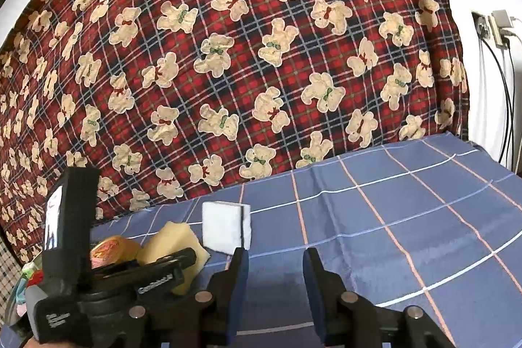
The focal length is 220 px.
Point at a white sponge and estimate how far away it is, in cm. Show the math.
Position in the image: (226, 221)
Edges: (226, 202), (226, 253)
Apparent span = 253 − 202 = 51 px
Physical span ≈ 5.8 cm
Distance = focal length × physical span ÷ apparent span = 220 × 5.8 ÷ 51 = 25.0 cm
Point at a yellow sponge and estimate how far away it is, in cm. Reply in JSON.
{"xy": [175, 237], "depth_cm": 21.2}
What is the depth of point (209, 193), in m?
0.436
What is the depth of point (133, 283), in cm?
11.3
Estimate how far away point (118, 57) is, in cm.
26.1
